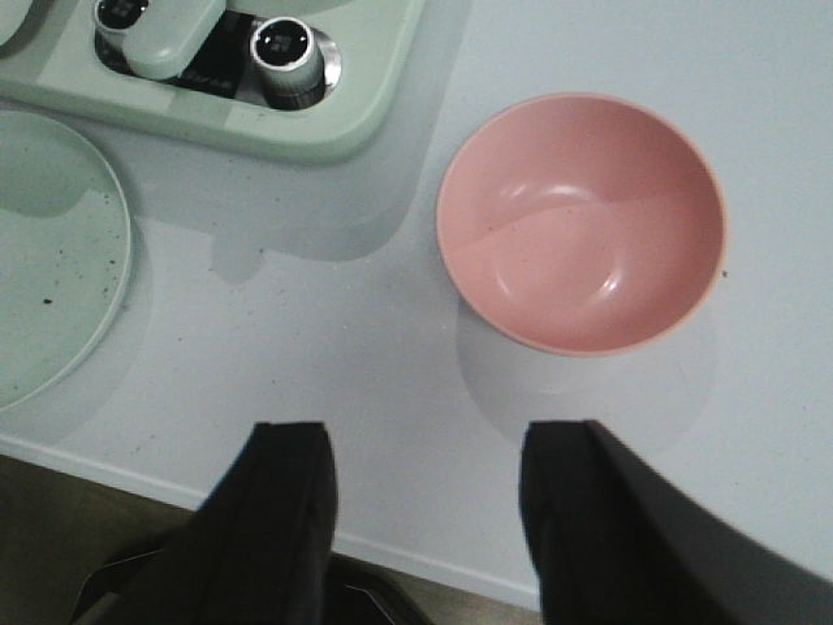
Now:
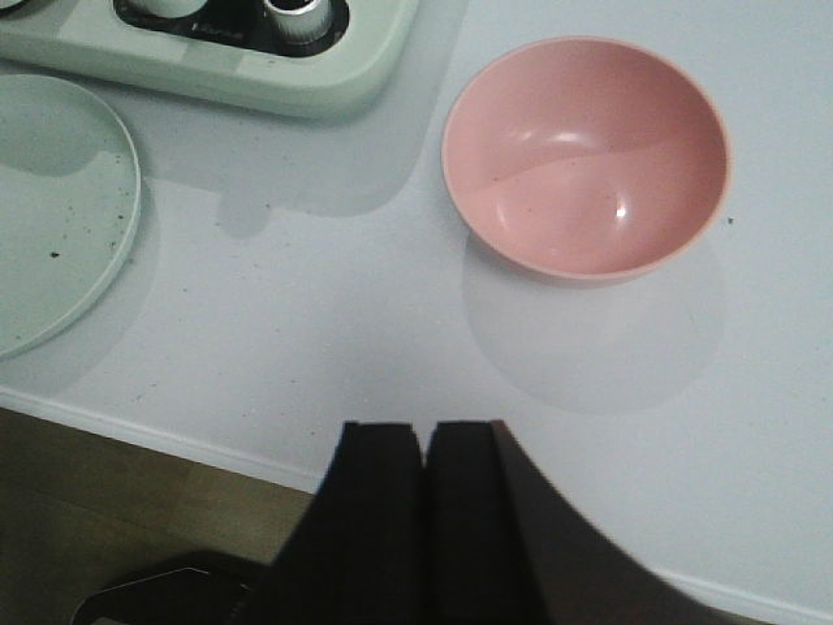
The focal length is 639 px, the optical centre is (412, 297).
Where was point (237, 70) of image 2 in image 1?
[226, 123]
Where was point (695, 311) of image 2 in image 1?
[686, 367]
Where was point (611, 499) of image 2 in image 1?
hidden
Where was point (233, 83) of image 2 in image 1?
[223, 134]
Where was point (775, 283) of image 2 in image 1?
[766, 338]
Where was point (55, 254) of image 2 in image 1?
[47, 301]
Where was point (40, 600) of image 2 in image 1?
[48, 570]
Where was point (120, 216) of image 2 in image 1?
[112, 261]
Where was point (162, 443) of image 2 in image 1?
[160, 496]
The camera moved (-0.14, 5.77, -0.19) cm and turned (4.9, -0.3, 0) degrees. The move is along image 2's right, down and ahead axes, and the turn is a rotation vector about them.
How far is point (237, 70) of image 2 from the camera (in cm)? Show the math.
Same point in image 1: (226, 123)
Lens distortion: small
Corrected for the turn = (226, 123) rotated by (-4.9, 0.3, 0) degrees = (233, 181)
Parallax in y = 181 - 70 = 111 px
Pixels from centre = 181 - 297 = -116 px
Depth = (focal length * move down - pixels from centre * move ahead) / parallax = (639 * 5.77 - (-116) * (-0.19)) / 111 = (3687.03 - 22.04) / 111 = 3664.99 / 111 = 33.0 cm
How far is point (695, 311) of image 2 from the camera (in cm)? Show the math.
Same point in image 1: (686, 367)
Lens distortion: small
Corrected for the turn = (686, 367) rotated by (-4.9, 0.3, 0) degrees = (694, 423)
Parallax in y = 423 - 311 = 112 px
Pixels from centre = 423 - 297 = 126 px
Depth = (focal length * move down - pixels from centre * move ahead) / parallax = (639 * 5.77 - 126 * (-0.19)) / 112 = (3687.03 - (-23.94)) / 112 = 3710.97 / 112 = 33.1 cm
